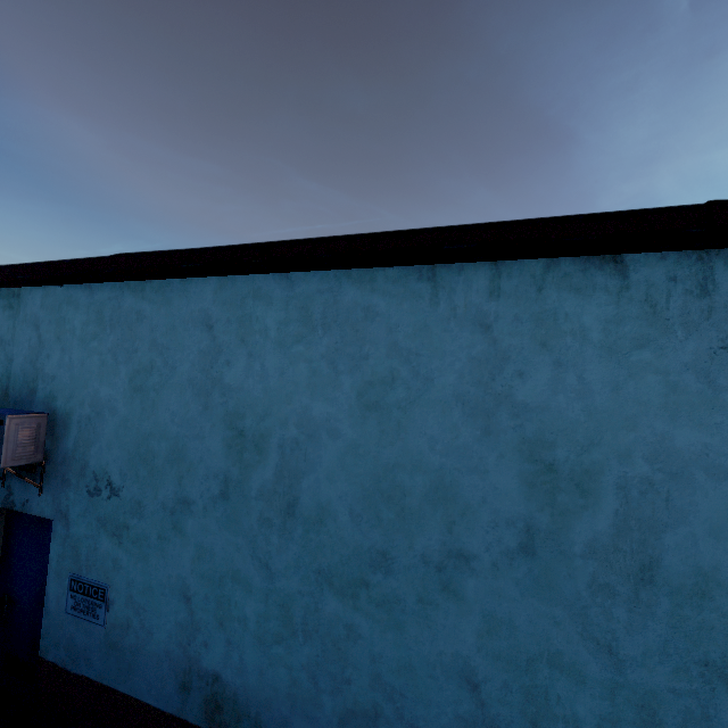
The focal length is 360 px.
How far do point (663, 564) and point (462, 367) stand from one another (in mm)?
1702

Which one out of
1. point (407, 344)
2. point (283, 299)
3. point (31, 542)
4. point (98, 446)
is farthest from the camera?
point (31, 542)

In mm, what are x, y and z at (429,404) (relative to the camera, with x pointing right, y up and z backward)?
(496, -306, -2762)

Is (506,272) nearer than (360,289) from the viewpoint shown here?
Yes

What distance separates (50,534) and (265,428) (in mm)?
3228

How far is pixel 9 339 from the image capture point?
14.5 feet

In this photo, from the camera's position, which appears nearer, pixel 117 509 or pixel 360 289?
pixel 360 289

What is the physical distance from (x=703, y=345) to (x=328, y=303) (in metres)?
2.58

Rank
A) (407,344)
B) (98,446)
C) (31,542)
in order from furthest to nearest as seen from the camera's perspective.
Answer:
(31,542), (98,446), (407,344)

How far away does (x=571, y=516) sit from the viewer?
94.8 inches

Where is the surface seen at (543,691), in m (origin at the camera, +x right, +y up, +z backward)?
(1.17, -2.14, -2.38)

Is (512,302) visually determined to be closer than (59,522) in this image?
Yes

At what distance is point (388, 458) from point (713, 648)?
2.19 m

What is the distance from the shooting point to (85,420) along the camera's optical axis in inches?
154

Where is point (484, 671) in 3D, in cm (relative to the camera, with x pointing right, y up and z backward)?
(83, -212, -250)

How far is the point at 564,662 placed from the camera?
92.9 inches

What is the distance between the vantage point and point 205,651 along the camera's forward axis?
3.22m

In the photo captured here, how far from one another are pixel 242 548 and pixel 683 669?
3131 millimetres

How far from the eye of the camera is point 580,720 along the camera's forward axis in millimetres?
2307

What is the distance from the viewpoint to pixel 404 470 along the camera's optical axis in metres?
2.78

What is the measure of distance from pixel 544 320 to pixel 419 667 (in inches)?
104

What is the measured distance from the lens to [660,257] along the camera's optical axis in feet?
7.75

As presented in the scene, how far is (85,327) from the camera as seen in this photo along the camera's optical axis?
402 cm
